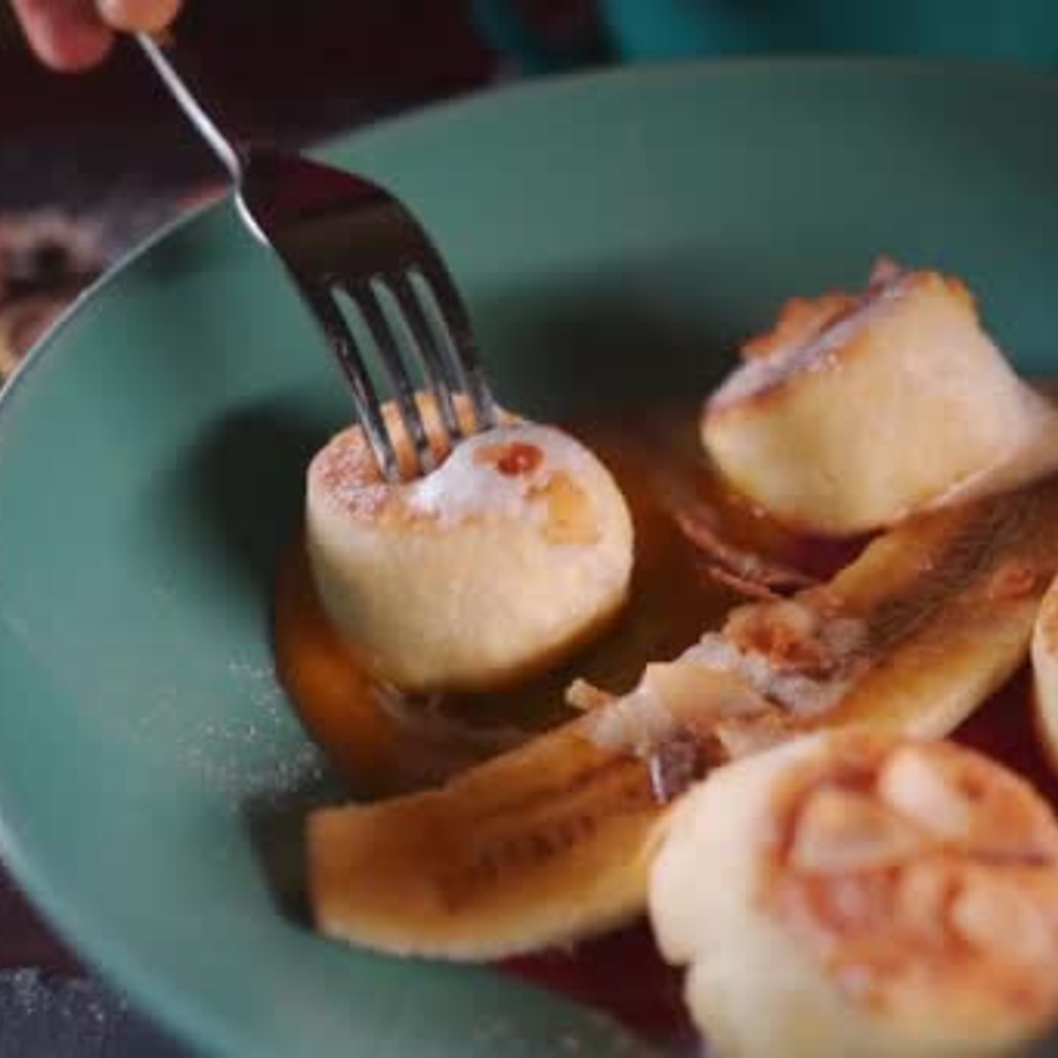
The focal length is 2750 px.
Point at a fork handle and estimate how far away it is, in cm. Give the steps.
Location: (190, 100)
Edges: (146, 35), (239, 177)
Size in the image = √((239 − 146)² + (177 − 35)²) = 170 px
Physical size ≈ 2.6 cm
Distance from the camera = focal length × physical size ÷ size in the image = 2750 × 2.6 ÷ 170 = 42.1 cm
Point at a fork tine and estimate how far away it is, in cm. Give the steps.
Location: (394, 369)
Edges: (360, 279), (428, 468)
Size in the image = √((428 − 360)² + (468 − 279)²) = 201 px
Physical size ≈ 2.9 cm
Distance from the camera = focal length × physical size ÷ size in the image = 2750 × 2.9 ÷ 201 = 39.7 cm
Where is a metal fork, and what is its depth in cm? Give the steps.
Location: (357, 273)
Edges: (146, 35), (471, 434)
Size in the image = √((471 − 146)² + (434 − 35)²) = 515 px
Physical size ≈ 7.6 cm
Distance from the camera = focal length × physical size ÷ size in the image = 2750 × 7.6 ÷ 515 = 40.6 cm
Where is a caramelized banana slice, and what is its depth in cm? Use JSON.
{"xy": [725, 703], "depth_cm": 36.5}
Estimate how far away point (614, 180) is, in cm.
44.0
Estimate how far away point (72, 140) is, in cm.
54.0
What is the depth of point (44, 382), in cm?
39.4
